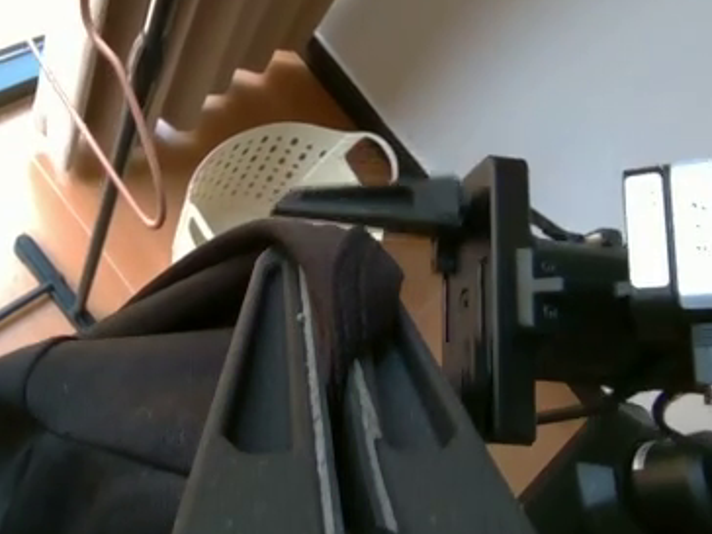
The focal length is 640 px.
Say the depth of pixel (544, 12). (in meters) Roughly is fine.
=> Roughly 1.35m from the viewpoint.
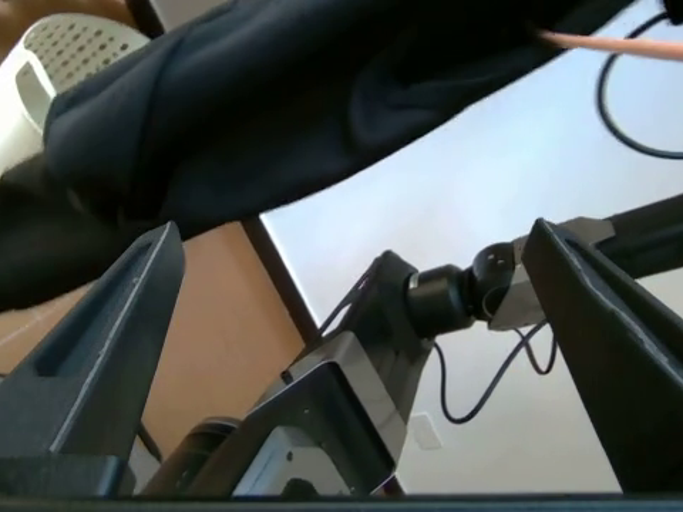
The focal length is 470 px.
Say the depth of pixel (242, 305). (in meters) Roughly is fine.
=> Roughly 1.55m from the viewpoint.
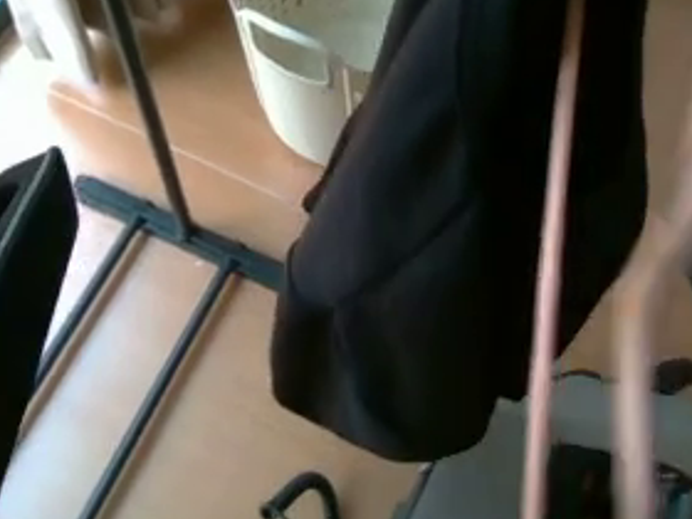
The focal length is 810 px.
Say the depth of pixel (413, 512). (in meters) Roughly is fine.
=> Roughly 0.87m from the viewpoint.
